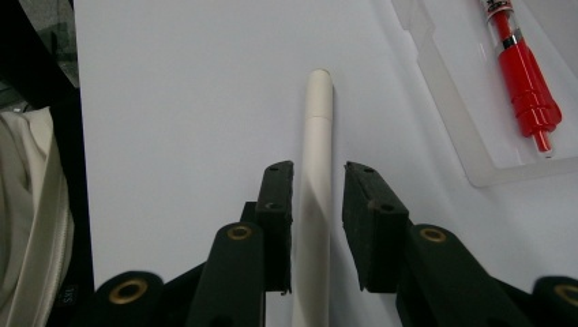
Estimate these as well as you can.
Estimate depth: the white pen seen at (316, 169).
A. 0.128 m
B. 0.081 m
A
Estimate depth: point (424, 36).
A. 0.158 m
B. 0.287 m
A
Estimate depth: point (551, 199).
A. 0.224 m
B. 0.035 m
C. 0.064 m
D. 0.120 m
D
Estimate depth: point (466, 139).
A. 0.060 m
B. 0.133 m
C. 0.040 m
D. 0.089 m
B
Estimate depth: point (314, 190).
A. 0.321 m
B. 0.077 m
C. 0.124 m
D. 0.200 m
C
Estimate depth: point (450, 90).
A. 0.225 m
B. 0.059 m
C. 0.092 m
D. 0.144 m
D
